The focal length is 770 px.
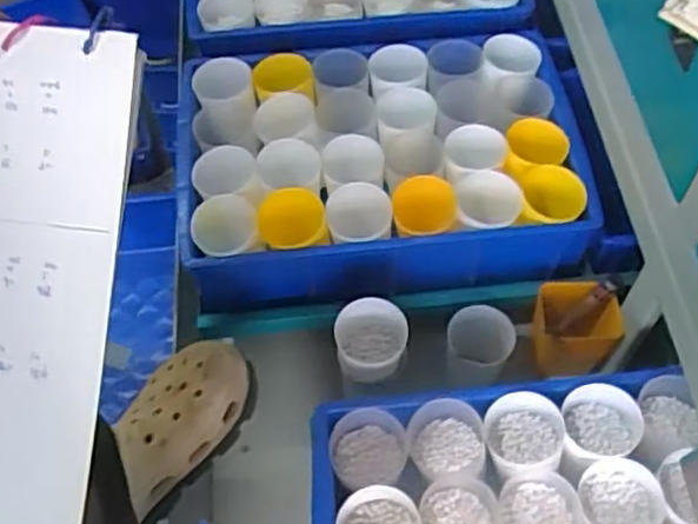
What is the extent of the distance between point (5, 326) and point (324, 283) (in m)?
0.412

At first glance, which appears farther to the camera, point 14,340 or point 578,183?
point 578,183

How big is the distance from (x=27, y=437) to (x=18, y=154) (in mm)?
129

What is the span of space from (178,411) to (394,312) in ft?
0.682

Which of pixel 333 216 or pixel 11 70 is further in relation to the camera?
pixel 333 216

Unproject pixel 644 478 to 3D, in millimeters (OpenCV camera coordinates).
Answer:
(233, 170, 596)

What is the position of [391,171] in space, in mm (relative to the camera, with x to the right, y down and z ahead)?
(41, -87, 742)

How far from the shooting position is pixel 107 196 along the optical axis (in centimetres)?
34.7

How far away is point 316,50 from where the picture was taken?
822mm

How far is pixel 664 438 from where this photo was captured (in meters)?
0.620

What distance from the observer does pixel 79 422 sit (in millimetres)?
353

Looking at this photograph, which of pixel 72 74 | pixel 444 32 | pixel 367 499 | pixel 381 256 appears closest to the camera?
pixel 72 74

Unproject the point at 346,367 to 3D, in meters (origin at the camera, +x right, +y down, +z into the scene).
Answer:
(-0.002, 0.094, 0.678)

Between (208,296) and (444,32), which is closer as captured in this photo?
(208,296)

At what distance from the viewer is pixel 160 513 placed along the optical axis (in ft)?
2.091

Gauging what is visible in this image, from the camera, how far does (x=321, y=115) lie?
0.797m

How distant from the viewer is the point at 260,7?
0.898 metres

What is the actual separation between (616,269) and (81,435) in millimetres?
574

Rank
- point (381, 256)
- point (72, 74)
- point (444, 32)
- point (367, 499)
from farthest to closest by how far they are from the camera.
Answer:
point (444, 32) → point (381, 256) → point (367, 499) → point (72, 74)

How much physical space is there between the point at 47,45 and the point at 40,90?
21 millimetres

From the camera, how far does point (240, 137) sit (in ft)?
2.544

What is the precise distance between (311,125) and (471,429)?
345mm

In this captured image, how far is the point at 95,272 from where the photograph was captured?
1.148 feet
